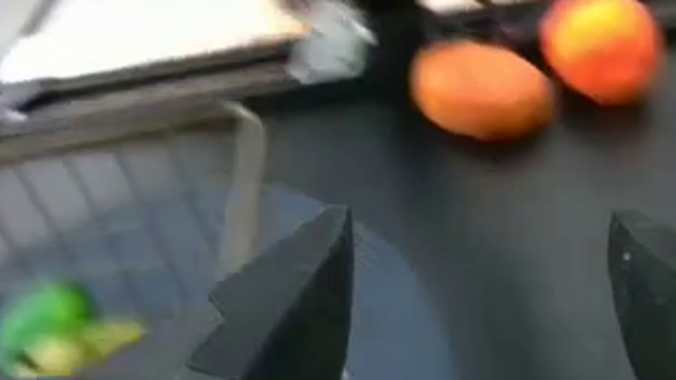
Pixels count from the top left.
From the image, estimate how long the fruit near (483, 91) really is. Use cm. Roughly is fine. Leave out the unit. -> 10
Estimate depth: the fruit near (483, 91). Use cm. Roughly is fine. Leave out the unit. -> 46
